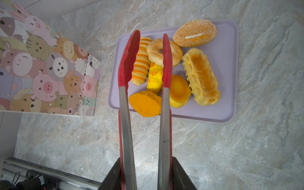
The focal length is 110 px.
Query: I'm trying to aim at the yellow roll seen at column 154, row 77 — tell me the sideways and up/down shift. Answer in centimetres. A rough figure will do. Format: JSON Use signs: + is left and up.
Result: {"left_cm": -3, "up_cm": 1}
Query: After going 12 cm forward, am I still short of the tray seen at column 228, row 68? Format: JSON
Result: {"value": true}
Query: Is the tray seen at column 228, row 68 positioned to the left or right of the gripper in this frame? Format: JSON
Result: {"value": "right"}
Query: Homework: in the wrist camera image, how far above or below the gripper axis is the tray seen at column 228, row 68 (centimetres)? A rough figure will do. Format: JSON Positive means up.
Result: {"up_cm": 3}
Query: What's the along-axis gap between the gripper tips and the yellow roll seen at column 154, row 77 (centimetres)? A rough figure will do. Format: JSON
Result: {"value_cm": 25}
